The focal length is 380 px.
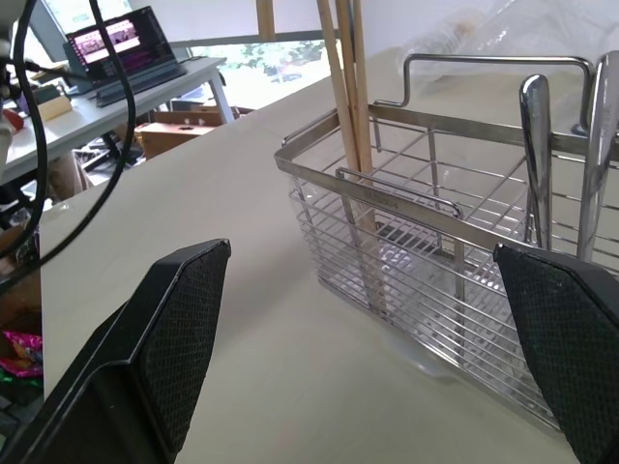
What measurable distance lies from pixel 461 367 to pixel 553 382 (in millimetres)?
182

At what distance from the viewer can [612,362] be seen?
0.061 m

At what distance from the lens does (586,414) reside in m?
0.066

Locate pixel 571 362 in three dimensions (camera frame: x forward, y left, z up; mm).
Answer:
(70, -50, -24)

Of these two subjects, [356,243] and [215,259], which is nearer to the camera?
[215,259]

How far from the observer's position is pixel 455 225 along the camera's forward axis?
160mm

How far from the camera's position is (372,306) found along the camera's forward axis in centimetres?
29.7

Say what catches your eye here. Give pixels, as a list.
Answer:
- laptop (125, 48)
- spoon (537, 146)

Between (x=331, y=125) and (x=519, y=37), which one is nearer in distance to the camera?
(x=331, y=125)

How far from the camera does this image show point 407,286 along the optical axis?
22.0 cm

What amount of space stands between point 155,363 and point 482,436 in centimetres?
22.6

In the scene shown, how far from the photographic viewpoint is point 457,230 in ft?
0.525

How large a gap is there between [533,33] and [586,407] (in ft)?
1.986

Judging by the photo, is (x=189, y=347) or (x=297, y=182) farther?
(x=297, y=182)

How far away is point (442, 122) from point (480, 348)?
133 mm

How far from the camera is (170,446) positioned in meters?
0.065

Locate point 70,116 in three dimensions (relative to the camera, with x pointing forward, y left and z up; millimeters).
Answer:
(1151, 717, 354)

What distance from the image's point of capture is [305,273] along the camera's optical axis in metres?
0.360
